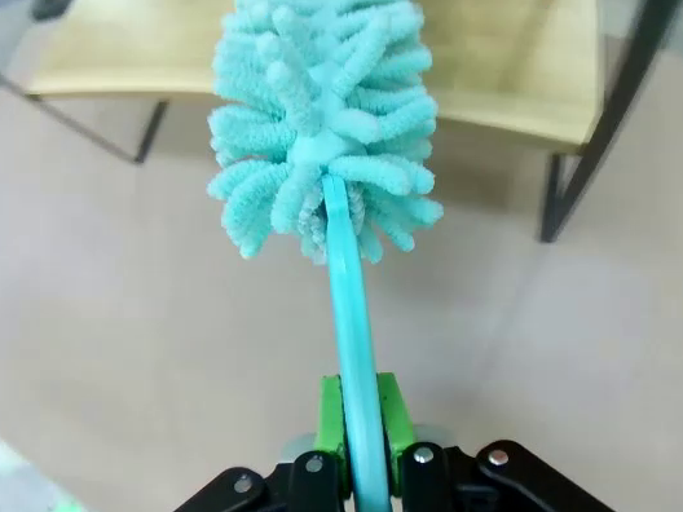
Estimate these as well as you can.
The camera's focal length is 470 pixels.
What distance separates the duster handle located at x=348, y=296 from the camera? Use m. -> 0.136 meters
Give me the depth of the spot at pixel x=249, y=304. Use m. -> 0.386 meters
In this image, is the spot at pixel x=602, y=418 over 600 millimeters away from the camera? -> no
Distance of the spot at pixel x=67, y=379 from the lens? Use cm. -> 42.4 centimeters
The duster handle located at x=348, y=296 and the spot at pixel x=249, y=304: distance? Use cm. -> 26.4 centimeters
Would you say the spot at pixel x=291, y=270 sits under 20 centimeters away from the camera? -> no
